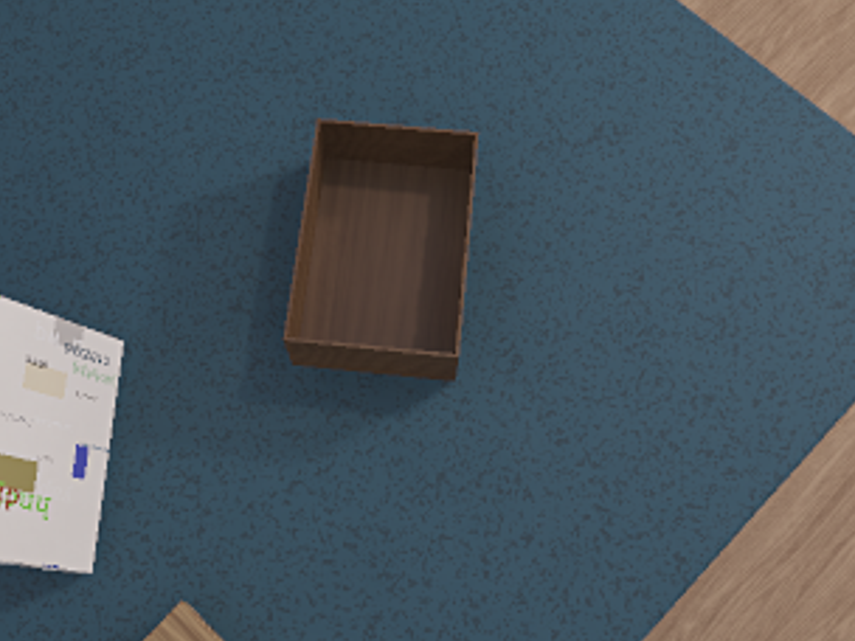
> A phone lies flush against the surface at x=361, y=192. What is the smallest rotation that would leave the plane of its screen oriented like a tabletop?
0 deg
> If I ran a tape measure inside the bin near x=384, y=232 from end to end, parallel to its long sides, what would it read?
4 inches
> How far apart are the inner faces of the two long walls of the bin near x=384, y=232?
3 inches
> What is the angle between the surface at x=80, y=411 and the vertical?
32 deg
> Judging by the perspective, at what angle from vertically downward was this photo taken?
19 deg
